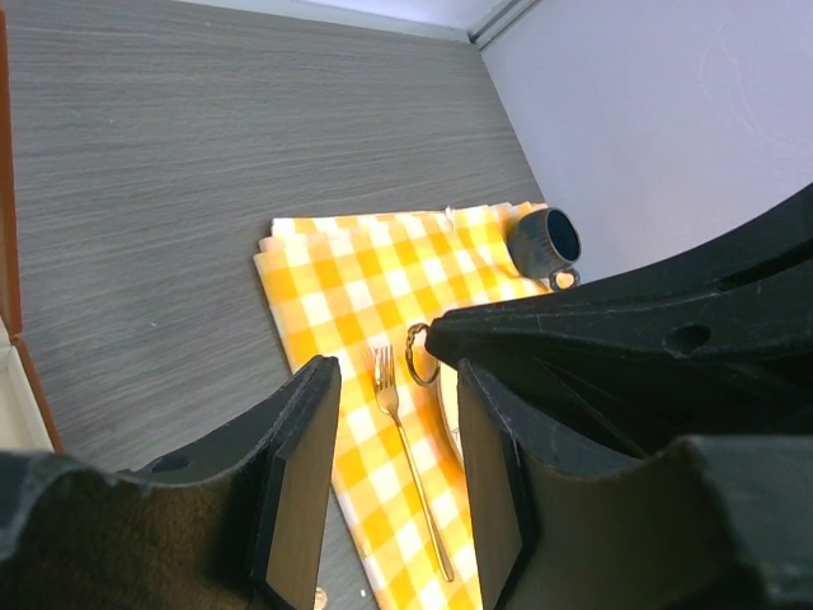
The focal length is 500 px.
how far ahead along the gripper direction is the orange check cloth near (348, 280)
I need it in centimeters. 22.7 centimeters in the pointing direction.
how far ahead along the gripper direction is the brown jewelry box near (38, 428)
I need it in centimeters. 2.6 centimeters in the pointing direction.
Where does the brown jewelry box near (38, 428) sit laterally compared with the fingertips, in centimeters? 17.3 centimeters left, approximately.
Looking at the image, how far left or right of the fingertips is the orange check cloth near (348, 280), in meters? 0.048 meters left, more or less.
